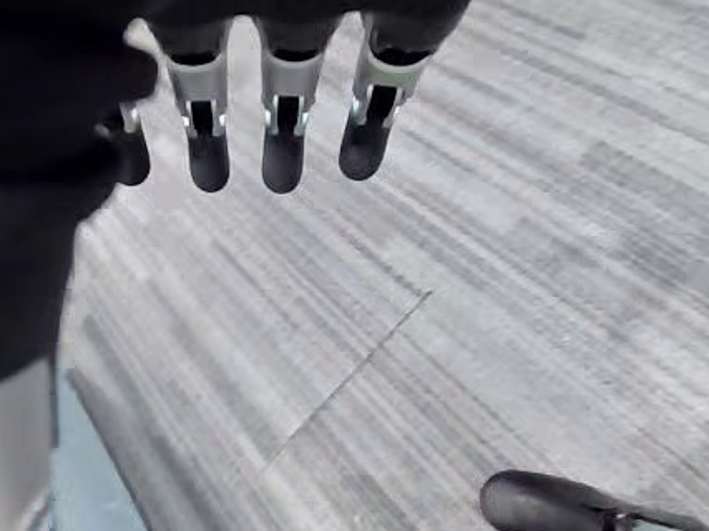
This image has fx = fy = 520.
### Which is closer to the camera if you compare the surface at column 166, row 404 and the surface at column 508, row 395? Tell me briefly.
The surface at column 508, row 395, it seems.

### Which one's nearer, the surface at column 198, row 140 or the surface at column 488, row 161? Tell me briefly.
The surface at column 198, row 140 is closest.

### Please tell me the depth of the surface at column 223, row 467 as seen from the camera. Tell me briefly.
About 64 cm from the camera.

### distance camera the surface at column 530, row 359
Tell me briefly.
The camera is 56 cm from the surface at column 530, row 359.

### how far between the surface at column 166, row 404 and the surface at column 198, row 140
Tell me briefly.
I'd say 61 cm.

